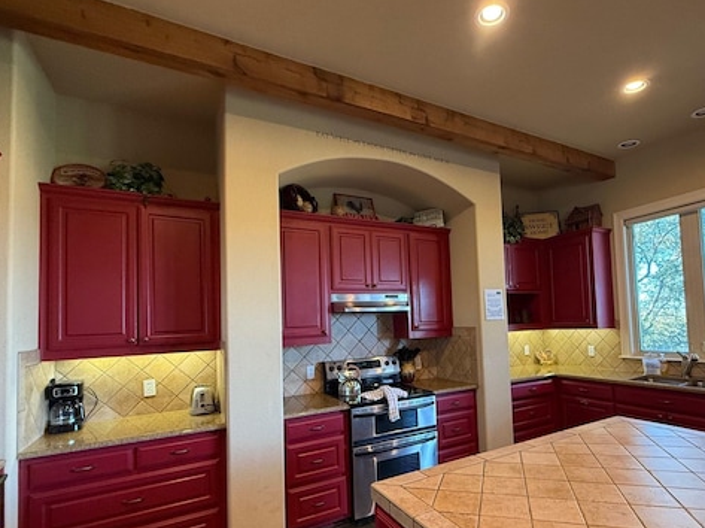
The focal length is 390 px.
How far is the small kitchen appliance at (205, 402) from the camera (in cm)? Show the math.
Edges: (203, 385), (203, 415)
Actual size ~ 20.0 cm
Size in the image = 415 - 385 = 30 px
Depth = focal length * actual size / size in the image = 390 * 20.0 / 30 = 260.0 cm
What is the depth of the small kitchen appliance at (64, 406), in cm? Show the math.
Edges: (64, 380), (64, 432)
Actual size ~ 31.0 cm
Size in the image = 432 - 380 = 52 px
Depth = focal length * actual size / size in the image = 390 * 31.0 / 52 = 232.5 cm
